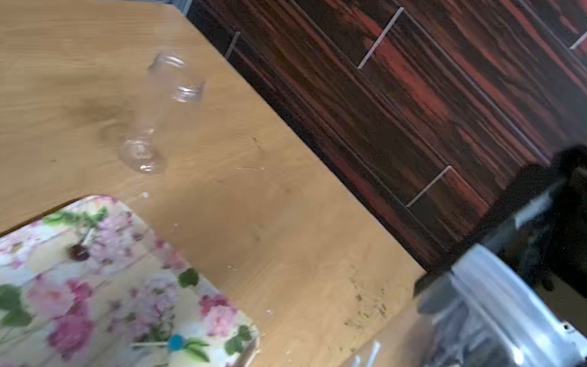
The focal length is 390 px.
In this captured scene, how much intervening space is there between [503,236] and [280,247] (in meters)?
0.367

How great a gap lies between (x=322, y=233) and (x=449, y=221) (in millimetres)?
265

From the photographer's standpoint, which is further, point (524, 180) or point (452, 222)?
point (452, 222)

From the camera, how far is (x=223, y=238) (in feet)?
1.524

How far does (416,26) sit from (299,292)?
44.1 cm

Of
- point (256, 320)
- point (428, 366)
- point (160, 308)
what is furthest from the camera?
point (256, 320)

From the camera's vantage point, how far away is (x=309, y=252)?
1.774 ft

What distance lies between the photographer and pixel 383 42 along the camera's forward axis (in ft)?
2.225

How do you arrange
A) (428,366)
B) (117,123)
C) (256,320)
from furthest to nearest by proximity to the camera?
1. (117,123)
2. (256,320)
3. (428,366)

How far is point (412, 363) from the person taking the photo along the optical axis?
0.141 m

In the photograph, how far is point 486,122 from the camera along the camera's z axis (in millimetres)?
633

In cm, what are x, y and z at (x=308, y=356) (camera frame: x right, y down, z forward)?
(1.8, 18.3, 41.7)

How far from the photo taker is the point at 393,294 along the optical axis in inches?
23.25

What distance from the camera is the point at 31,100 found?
0.438 m

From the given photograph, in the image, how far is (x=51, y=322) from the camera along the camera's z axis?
29.6cm

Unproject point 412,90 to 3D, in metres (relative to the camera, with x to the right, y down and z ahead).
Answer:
(0.203, -0.142, 0.674)

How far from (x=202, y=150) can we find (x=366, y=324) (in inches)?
12.39

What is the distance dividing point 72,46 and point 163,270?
0.319m

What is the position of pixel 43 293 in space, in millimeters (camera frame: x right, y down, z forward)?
(-194, 82, 307)

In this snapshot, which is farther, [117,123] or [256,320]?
[117,123]

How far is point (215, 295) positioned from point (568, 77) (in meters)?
0.572

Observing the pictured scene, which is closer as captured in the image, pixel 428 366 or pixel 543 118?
pixel 428 366

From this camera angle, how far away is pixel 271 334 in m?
0.408
